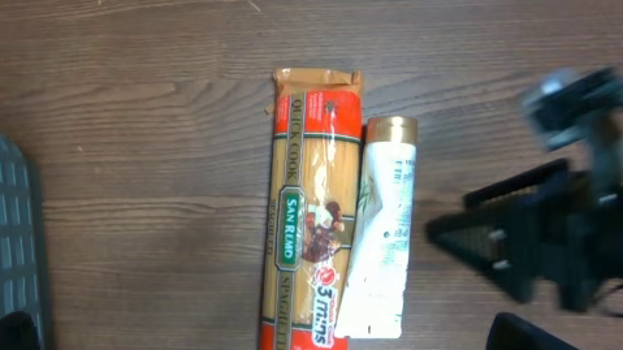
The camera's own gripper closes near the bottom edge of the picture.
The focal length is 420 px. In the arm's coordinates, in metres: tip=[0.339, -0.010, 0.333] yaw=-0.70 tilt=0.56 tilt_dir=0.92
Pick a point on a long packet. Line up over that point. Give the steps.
Long packet: pixel (315, 165)
Spot straight below the gripper: (263, 254)
Error right in the picture ≈ 0.050 m
Error up in the picture ≈ 0.085 m
Picture right, in the arm's axes = (cos(yaw), sin(yaw)) = (cos(-0.70), sin(-0.70)) = (0.765, -0.644)
Picture up, in the arm's axes = (-sin(yaw), cos(yaw)) = (0.644, 0.765)
Move = error right × picture right + error up × picture up = 0.050 × (0.765, -0.644) + 0.085 × (0.644, 0.765) = (0.093, 0.033) m
Goal = tip + move = (0.339, -0.010) + (0.093, 0.033) = (0.432, 0.023) m
Distance to move = √(0.093² + 0.033²) = 0.099 m
Lined up to begin with (within 0.02 m)? 0.099 ≥ 0.02, so no
